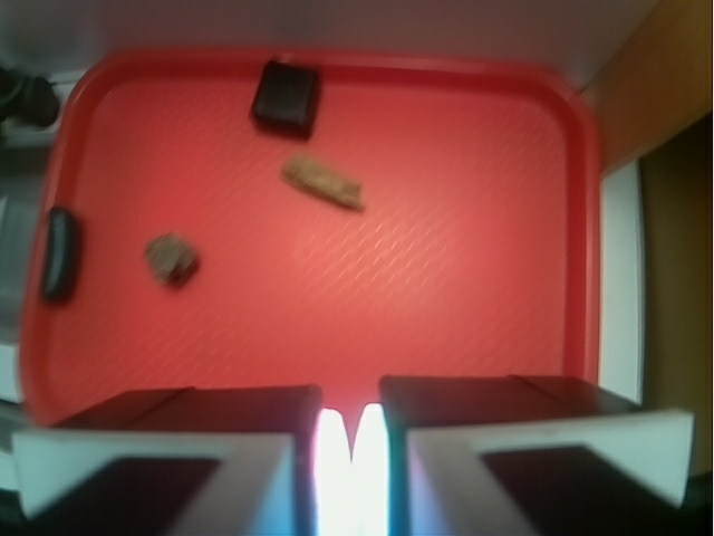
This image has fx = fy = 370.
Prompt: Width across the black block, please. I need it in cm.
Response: 4.5 centimetres.

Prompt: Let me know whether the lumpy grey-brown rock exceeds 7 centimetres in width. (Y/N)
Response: N.

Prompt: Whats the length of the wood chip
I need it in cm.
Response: 6.6 centimetres.

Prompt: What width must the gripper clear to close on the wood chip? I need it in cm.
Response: 2.3 centimetres.

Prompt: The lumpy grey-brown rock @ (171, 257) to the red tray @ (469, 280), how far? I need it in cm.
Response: 20.8 centimetres.

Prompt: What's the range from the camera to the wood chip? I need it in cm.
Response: 26.9 centimetres.

